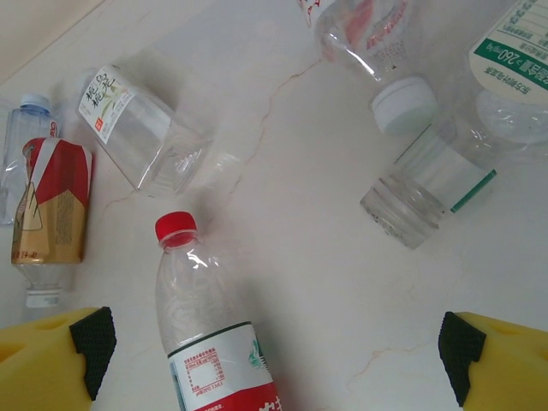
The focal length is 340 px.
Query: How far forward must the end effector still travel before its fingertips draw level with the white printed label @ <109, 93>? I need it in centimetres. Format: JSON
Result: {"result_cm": 26.6}
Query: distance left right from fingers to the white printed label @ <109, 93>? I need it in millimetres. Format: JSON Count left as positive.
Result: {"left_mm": 161}
